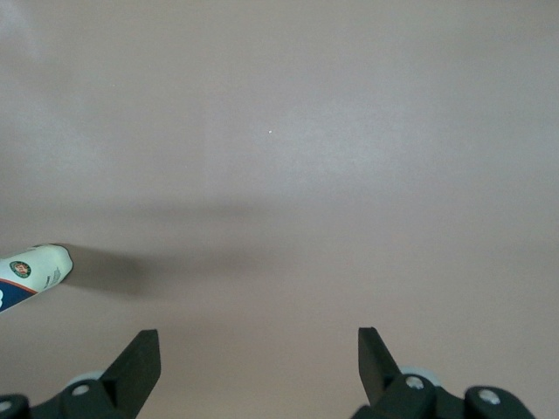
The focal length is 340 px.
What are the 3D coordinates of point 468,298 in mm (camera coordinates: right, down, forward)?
(341, 159, 611)

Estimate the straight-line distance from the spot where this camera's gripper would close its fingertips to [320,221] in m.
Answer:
0.44

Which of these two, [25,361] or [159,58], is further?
[25,361]

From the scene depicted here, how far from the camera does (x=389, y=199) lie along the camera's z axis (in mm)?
588

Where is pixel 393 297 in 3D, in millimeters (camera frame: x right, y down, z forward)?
(202, 156, 608)

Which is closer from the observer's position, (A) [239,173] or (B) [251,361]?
(A) [239,173]

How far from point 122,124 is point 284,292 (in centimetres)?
40.1

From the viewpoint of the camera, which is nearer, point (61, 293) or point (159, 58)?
point (159, 58)

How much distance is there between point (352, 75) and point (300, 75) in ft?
0.28

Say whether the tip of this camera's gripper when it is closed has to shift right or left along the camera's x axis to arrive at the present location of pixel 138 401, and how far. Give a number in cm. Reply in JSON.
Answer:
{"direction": "left", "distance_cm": 4.3}

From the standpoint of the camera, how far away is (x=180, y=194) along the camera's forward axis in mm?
581

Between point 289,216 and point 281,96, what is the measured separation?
0.20m

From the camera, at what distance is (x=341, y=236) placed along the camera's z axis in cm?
59.4

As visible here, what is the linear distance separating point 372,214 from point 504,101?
295mm

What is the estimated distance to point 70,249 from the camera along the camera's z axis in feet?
1.93

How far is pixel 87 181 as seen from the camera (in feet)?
1.89

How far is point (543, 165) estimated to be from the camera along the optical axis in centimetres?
58.5

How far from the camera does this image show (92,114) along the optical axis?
563 millimetres

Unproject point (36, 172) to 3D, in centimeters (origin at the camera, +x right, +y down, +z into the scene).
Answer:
(-41.9, -6.6, 57.2)

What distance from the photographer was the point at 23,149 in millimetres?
567

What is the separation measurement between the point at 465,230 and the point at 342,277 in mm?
232

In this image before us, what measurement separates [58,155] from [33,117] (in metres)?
0.07

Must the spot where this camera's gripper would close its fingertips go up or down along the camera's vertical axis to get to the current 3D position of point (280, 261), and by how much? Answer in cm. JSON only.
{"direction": "down", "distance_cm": 2.9}

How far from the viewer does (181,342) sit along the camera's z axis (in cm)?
61.1

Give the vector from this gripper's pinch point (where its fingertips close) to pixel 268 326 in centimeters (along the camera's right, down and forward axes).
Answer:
(-1.3, 15.0, 44.7)
